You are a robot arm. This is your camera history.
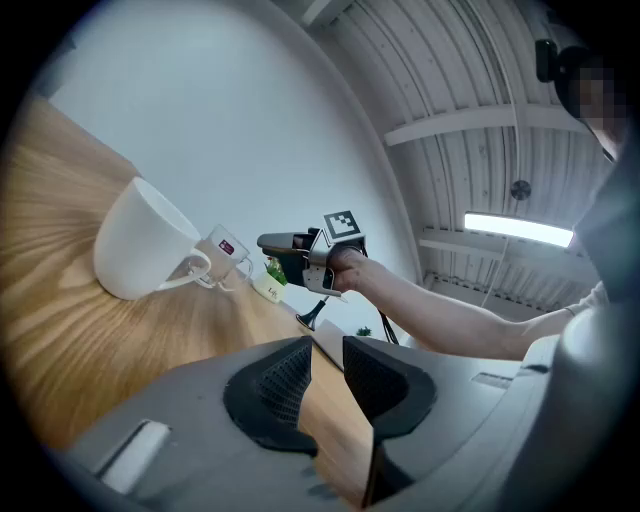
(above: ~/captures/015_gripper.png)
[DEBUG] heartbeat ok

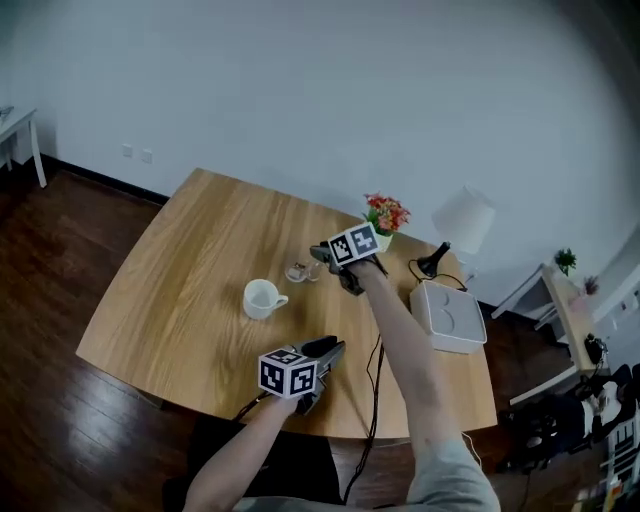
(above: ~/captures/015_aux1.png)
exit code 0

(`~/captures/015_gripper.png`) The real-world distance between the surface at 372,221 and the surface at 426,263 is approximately 6.5 ft.
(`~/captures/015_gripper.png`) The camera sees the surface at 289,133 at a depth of 3.4 ft.
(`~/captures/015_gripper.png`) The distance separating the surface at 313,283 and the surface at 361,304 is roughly 6.2 ft.
